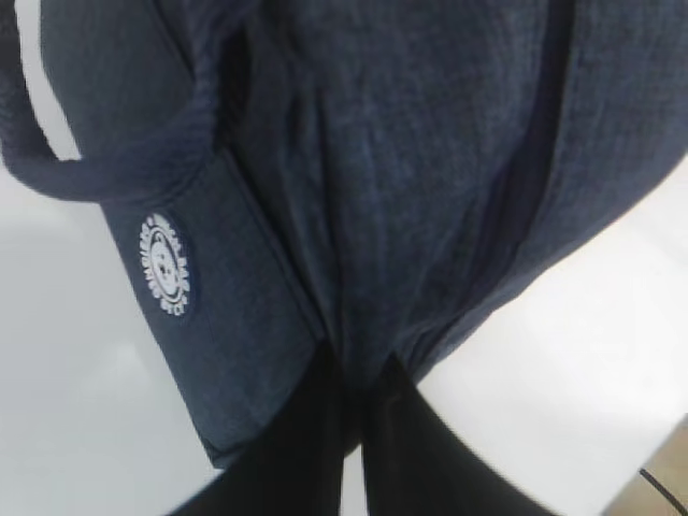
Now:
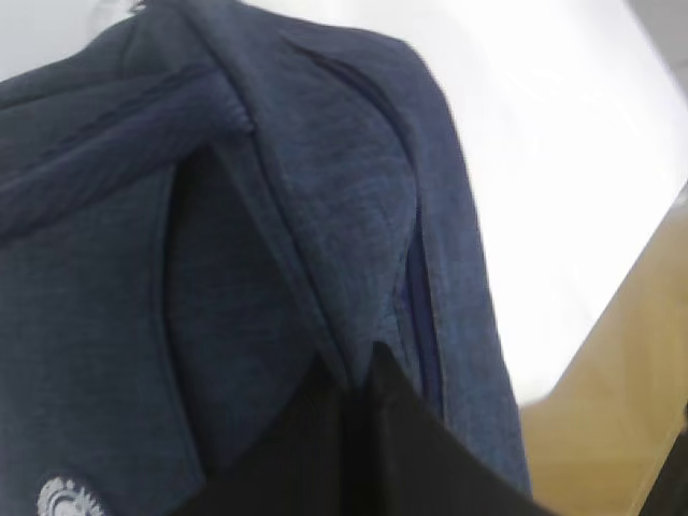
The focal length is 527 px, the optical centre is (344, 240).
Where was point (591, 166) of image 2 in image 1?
out of view
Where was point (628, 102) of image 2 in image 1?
out of view
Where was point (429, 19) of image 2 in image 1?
out of view
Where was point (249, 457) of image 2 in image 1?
on the gripper
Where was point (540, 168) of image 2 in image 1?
out of view
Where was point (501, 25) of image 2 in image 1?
out of view
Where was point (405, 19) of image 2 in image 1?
out of view
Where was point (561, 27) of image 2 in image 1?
out of view
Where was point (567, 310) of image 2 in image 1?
out of view
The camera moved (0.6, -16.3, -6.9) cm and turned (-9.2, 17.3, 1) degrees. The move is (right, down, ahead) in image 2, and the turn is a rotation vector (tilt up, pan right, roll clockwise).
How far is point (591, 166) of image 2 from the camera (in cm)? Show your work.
Same point in image 1: out of view, so can't triangulate
Depth ≈ 56.7 cm
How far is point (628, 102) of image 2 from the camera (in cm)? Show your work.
Same point in image 1: out of view, so can't triangulate
Depth ≈ 61.7 cm
